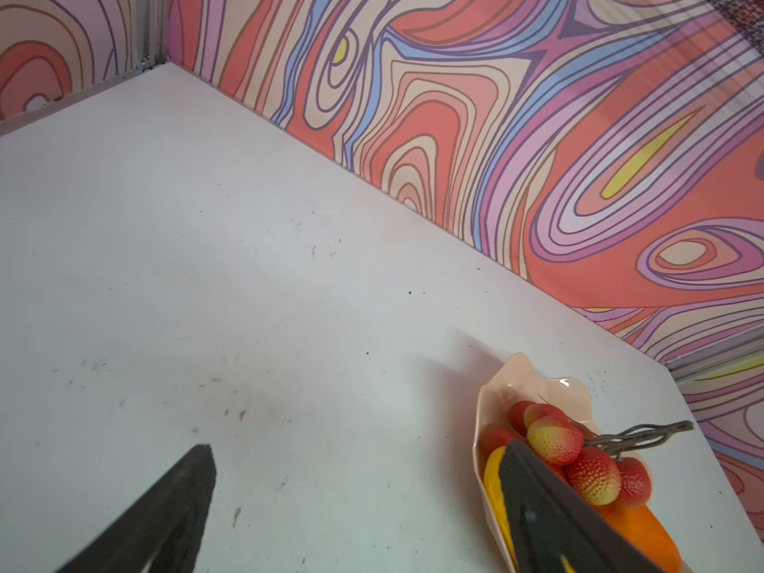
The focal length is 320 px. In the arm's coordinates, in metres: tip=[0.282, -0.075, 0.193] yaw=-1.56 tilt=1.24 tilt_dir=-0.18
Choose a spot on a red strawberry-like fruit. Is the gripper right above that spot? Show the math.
Red strawberry-like fruit: pixel (594, 478)
Where the gripper would land: (217, 536)
Error right in the picture ≈ 0.256 m
Error up in the picture ≈ 0.032 m
Picture right, in the arm's axes = (cos(yaw), sin(yaw)) = (cos(-1.56), sin(-1.56)) = (0.011, -1.000)
Picture up, in the arm's axes = (-sin(yaw), cos(yaw)) = (1.000, 0.011)
Move = error right × picture right + error up × picture up = 0.256 × (0.011, -1.000) + 0.032 × (1.000, 0.011) = (0.035, -0.256) m
Target = tip + move = (0.282, -0.075) + (0.035, -0.256) = (0.317, -0.331) m
Length of the move = √(0.035² + (-0.256)²) = 0.258 m
Lined up (within 0.02 m)? 0.258 ≥ 0.02, so no
